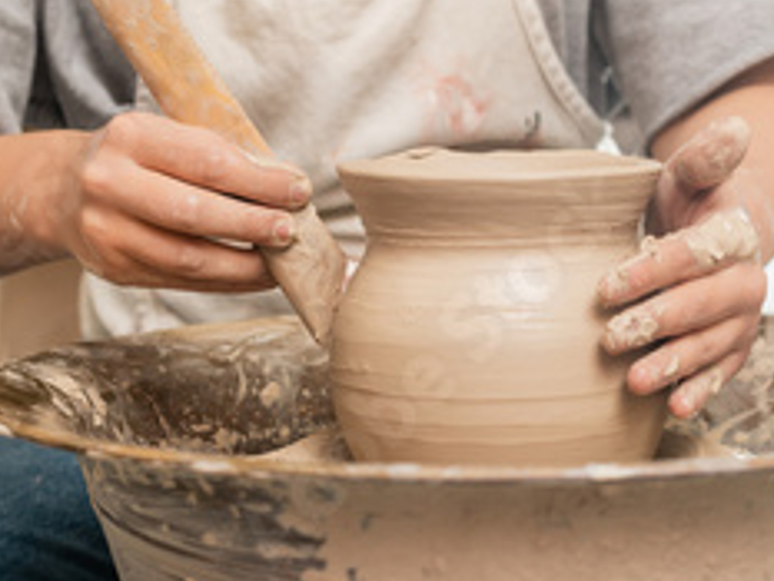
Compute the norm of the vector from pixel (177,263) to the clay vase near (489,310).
143 mm.

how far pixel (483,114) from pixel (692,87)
122 mm.

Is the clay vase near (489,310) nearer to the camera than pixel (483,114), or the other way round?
The clay vase near (489,310).

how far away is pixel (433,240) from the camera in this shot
1112 mm.

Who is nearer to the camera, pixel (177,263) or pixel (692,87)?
Pixel (177,263).

